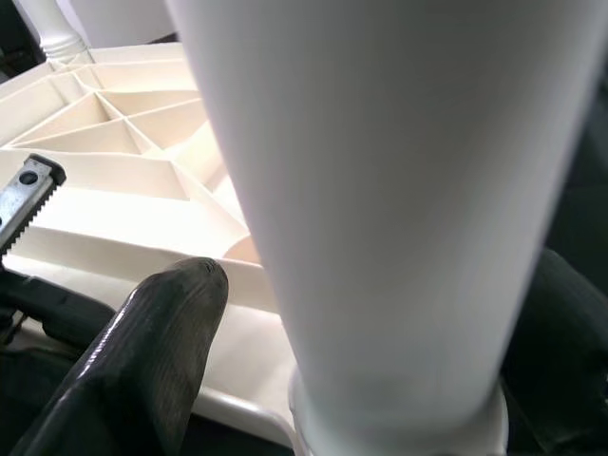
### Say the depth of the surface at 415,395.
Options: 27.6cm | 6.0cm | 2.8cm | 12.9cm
6.0cm

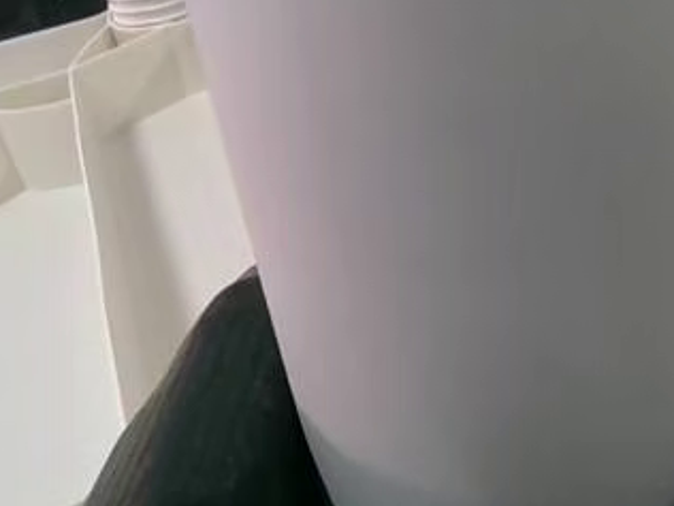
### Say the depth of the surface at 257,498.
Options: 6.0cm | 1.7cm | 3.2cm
6.0cm

